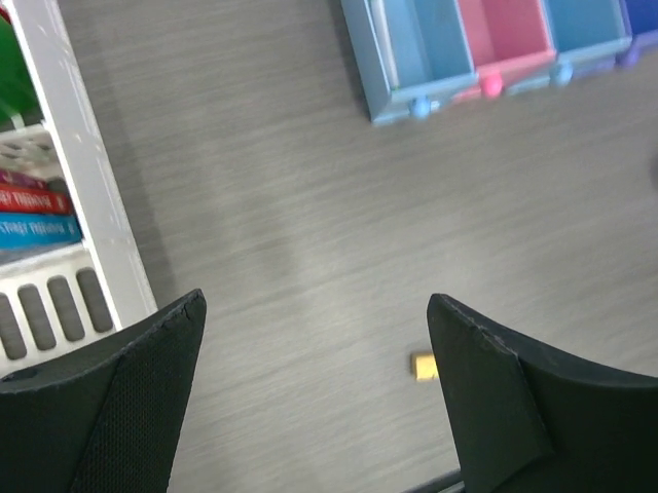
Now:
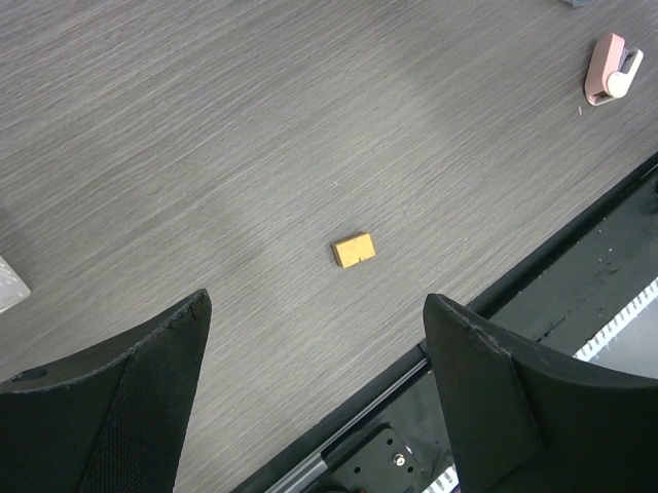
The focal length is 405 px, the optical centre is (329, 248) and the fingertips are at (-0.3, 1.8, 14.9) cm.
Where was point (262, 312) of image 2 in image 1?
[337, 396]
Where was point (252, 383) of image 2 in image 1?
[309, 457]
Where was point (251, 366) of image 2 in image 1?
[313, 441]
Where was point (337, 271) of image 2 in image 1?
[410, 379]
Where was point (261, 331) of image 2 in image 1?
[332, 412]
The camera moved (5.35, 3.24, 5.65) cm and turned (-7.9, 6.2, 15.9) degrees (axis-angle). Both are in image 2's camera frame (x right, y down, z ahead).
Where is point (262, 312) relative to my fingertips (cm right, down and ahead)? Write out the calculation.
Same point in image 1: (337, 396)
Lens distortion: small
With the camera's turn undone = (337, 396) rotated by (7.9, -6.2, -15.9) degrees = (325, 334)
Disparity in x = 325 - 262 = 63 px
Pixels from centre = 325 - 329 = -4 px
Depth = (focal length × move right - pixels from centre × move ahead) / disparity = (405 × 5.35 - (-4) × 5.65) / 63 = (2166.75 - (-22.6)) / 63 = 2189.35 / 63 = 34.8 cm
Right of the camera = (x - centre x) × depth / focal length = (262 - 329) × 34.8 / 405 = -5.8 cm
Down from the camera = (y - centre y) × depth / focal length = (312 - 248) × 34.8 / 405 = 5.5 cm
Offset = (right, down, depth) - fingertips = (-5.8, 5.5, 34.8) - (-0.3, 1.8, 14.9) = (-5.5, 3.7, 19.9) cm
Between the fingers? no
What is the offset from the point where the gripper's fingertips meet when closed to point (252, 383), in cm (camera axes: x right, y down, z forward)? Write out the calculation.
Same point in image 1: (309, 457)
Lens distortion: small
With the camera's turn undone = (309, 457) rotated by (7.9, -6.2, -15.9) degrees = (315, 395)
Disparity in x = 315 - 252 = 63 px
Pixels from centre = 315 - 329 = -14 px
Depth = (focal length × move right - pixels from centre × move ahead) / disparity = (405 × 5.35 - (-14) × 5.65) / 63 = (2166.75 - (-79.1)) / 63 = 2245.85 / 63 = 35.6 cm
Right of the camera ≈ -6.9 cm
Down from the camera ≈ 12.0 cm
Offset = (right, down, depth) - fingertips = (-6.9, 12.0, 35.6) - (-0.3, 1.8, 14.9) = (-6.6, 10.2, 20.7) cm
Between the fingers? no
